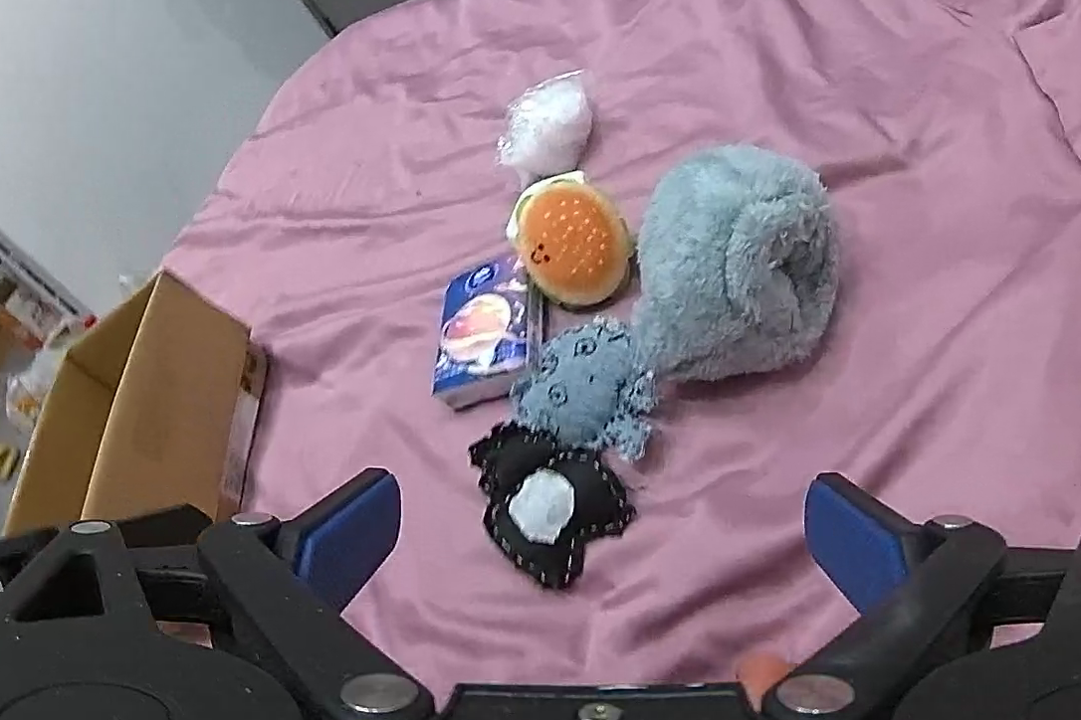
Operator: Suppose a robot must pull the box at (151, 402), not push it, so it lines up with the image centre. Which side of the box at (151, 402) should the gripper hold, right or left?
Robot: right
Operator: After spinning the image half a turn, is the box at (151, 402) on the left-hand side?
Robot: no
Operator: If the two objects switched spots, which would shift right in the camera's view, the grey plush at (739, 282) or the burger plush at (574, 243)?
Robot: the burger plush
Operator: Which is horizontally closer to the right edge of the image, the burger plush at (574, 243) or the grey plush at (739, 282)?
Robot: the grey plush
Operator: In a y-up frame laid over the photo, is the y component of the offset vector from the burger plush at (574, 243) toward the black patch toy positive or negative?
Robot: negative
